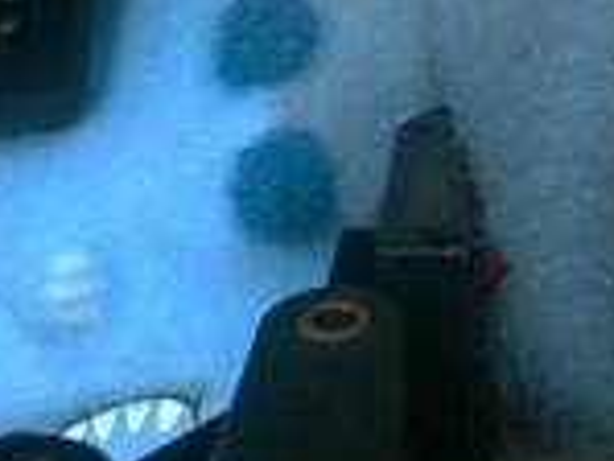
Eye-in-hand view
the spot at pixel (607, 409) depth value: 8 cm.
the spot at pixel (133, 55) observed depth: 10 cm.
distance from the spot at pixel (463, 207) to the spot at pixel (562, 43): 2 cm.
